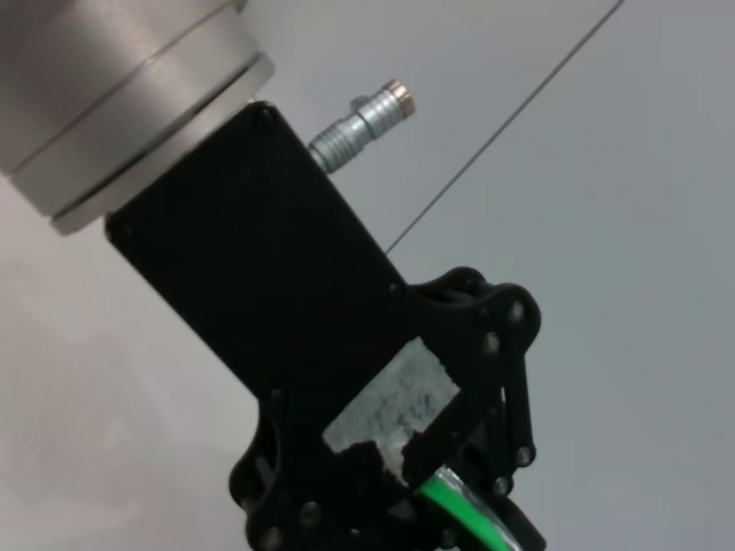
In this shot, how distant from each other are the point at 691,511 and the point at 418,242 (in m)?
0.241

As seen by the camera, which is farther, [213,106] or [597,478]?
[597,478]

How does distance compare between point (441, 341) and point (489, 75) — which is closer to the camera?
point (441, 341)

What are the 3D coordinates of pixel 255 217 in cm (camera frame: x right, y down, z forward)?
(-2.0, -1.0, 11.8)

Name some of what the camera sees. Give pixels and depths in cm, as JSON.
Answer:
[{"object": "zipper", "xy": [449, 493], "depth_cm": 14.1}]

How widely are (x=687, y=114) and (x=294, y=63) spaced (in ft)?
1.088

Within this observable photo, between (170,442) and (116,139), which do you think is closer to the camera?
(116,139)

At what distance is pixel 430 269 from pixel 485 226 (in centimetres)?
5.0

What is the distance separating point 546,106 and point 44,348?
330 mm

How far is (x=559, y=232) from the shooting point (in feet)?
1.422

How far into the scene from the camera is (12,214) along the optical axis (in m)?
0.301

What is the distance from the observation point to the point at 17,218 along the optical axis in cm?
30.1

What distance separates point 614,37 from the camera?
43.0cm

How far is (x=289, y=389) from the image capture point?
126mm

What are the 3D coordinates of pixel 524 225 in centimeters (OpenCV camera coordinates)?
(9.6, -3.3, 45.1)

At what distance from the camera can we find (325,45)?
0.578 m

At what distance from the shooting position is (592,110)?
0.432 meters

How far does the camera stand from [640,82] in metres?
0.414
